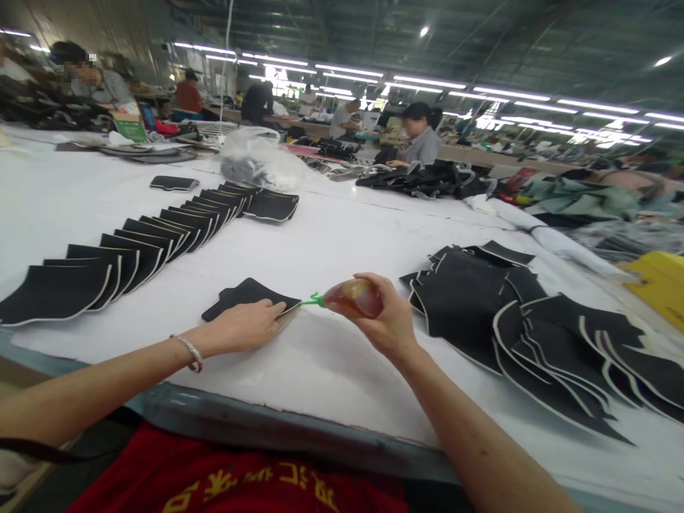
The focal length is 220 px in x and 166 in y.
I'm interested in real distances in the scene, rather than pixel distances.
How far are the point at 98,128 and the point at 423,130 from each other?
2.110 m

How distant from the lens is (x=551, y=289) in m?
0.692

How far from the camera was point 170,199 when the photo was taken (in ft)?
1.702

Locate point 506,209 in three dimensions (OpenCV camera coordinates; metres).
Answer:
(0.727, -0.285, 1.195)

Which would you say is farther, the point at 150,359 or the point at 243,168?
the point at 243,168

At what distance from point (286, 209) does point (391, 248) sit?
34.6cm

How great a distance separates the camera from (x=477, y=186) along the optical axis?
1.373 m

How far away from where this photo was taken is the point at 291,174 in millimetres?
825

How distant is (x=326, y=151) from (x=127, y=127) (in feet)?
4.038

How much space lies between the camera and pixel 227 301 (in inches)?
12.89

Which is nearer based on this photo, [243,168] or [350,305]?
[350,305]

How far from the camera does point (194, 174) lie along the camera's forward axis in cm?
80.2

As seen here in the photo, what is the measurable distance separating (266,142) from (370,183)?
553 millimetres

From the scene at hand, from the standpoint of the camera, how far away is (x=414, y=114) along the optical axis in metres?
1.737

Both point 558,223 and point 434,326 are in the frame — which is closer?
point 434,326

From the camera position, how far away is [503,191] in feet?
4.988

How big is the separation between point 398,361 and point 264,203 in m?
0.622

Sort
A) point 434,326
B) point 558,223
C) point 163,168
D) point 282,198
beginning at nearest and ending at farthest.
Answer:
point 434,326, point 282,198, point 163,168, point 558,223

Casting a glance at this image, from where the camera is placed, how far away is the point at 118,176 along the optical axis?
64.2 cm

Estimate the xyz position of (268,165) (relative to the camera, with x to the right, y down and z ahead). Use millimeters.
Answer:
(-273, -446, 789)

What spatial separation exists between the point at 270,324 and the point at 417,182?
3.898ft

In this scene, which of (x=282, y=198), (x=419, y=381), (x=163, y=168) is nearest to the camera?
(x=419, y=381)

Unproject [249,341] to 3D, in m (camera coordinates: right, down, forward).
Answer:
(-0.106, 0.129, 0.235)
